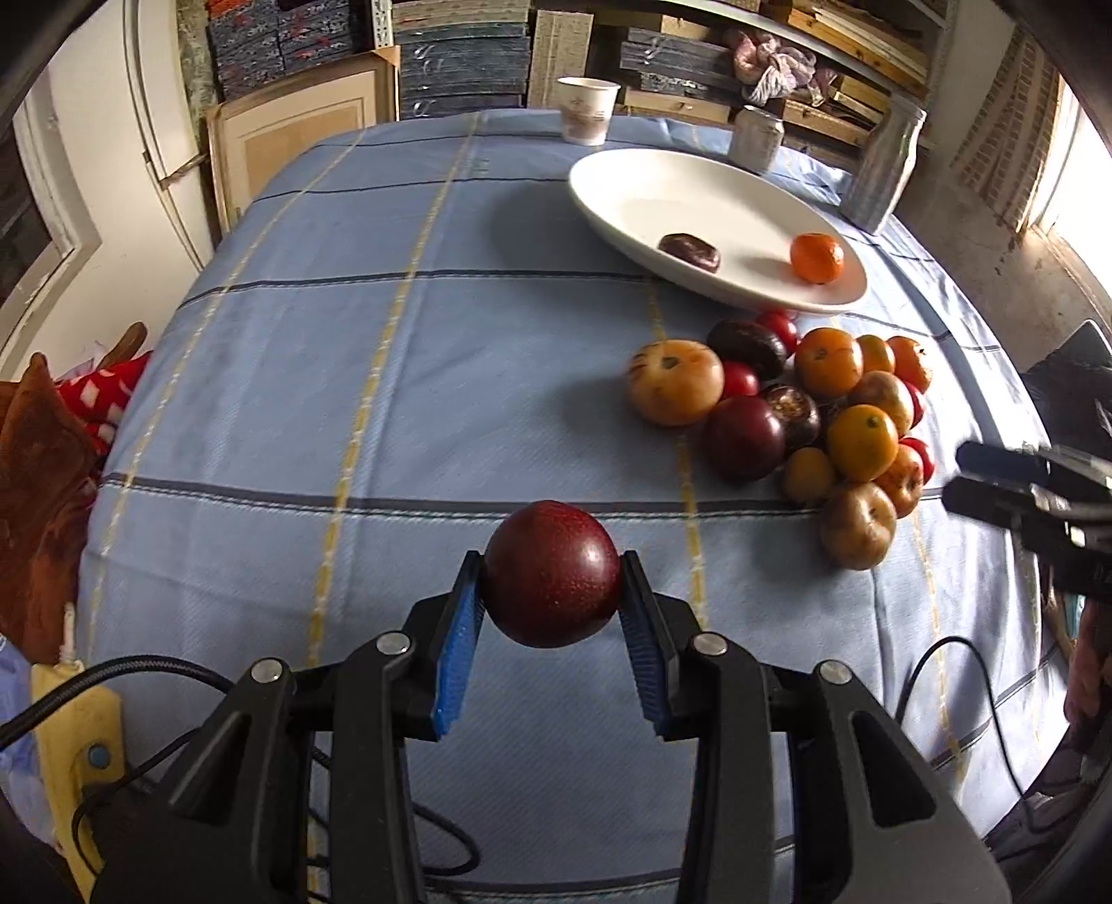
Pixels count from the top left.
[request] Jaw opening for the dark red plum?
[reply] 4 cm
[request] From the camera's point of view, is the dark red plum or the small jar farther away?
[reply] The small jar
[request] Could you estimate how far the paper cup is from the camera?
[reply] 37 cm
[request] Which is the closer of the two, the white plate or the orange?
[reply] The orange
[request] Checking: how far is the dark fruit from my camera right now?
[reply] 24 cm
